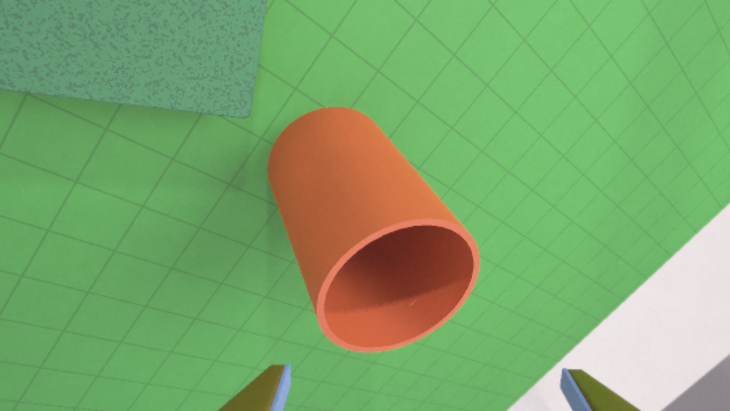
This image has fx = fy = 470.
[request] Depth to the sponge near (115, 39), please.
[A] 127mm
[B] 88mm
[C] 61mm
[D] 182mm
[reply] D
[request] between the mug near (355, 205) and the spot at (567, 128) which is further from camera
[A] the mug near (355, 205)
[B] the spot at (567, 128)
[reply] B
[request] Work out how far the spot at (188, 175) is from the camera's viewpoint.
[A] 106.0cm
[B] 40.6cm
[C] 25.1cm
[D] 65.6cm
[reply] C
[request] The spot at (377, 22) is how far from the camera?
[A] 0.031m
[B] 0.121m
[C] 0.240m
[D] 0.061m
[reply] C
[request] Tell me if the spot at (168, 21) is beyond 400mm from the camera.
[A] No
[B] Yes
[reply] A
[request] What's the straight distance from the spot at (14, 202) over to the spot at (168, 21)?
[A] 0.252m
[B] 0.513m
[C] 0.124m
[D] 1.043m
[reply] C
